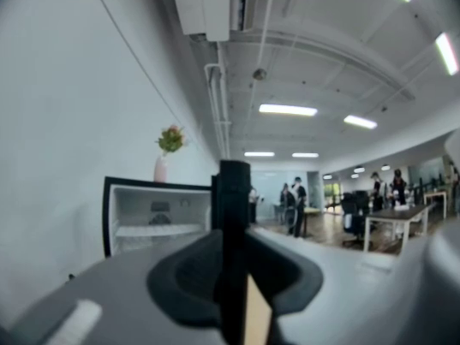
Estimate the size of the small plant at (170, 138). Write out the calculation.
True size ≈ 13.0 cm
Edge pixels: (158, 145), (183, 133)
Apparent size = √((183 - 158)² + (145 - 133)²) = 28 px
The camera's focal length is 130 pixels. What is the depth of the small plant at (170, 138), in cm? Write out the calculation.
Depth = focal length · true size / apparent size = 130 · 13.0 / 28 = 60.4 cm
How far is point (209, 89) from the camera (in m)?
1.82
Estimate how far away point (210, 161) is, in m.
3.94
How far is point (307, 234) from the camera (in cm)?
295.3
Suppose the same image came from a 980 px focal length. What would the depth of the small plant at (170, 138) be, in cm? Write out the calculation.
Depth = focal length · true size / apparent size = 980 · 13.0 / 28 = 455.0 cm
